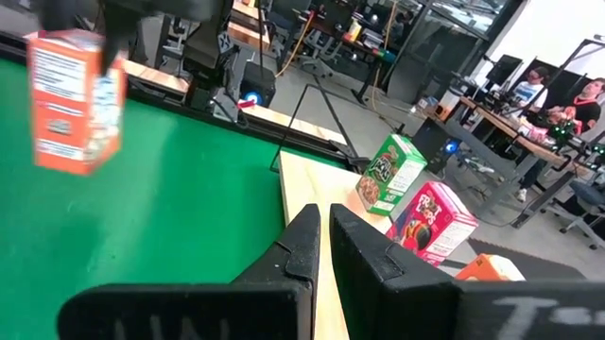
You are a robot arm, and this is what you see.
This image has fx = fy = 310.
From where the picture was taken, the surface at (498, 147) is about 321 cm away.
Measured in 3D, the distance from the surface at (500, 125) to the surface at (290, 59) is 265 cm.
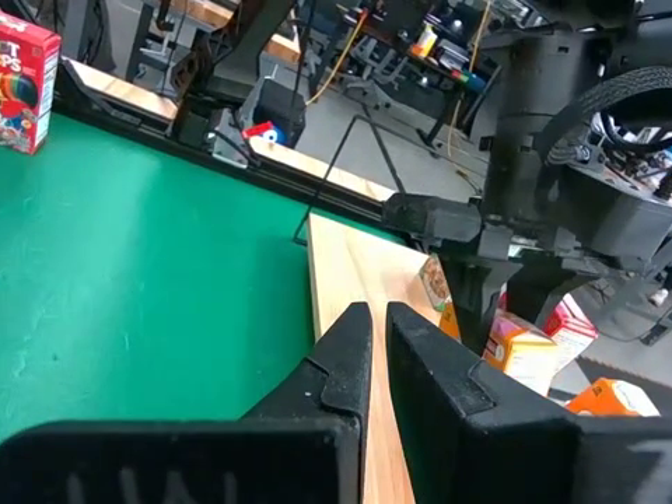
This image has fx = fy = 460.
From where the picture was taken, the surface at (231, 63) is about 54 cm away.
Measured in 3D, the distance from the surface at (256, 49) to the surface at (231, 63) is 3 cm.
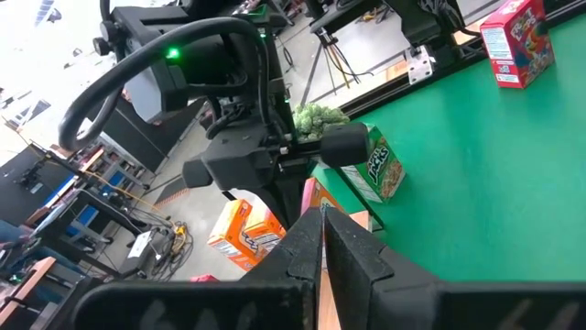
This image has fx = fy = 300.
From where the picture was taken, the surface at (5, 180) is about 268 cm away.
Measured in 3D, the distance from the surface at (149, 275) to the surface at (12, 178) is 153 cm.
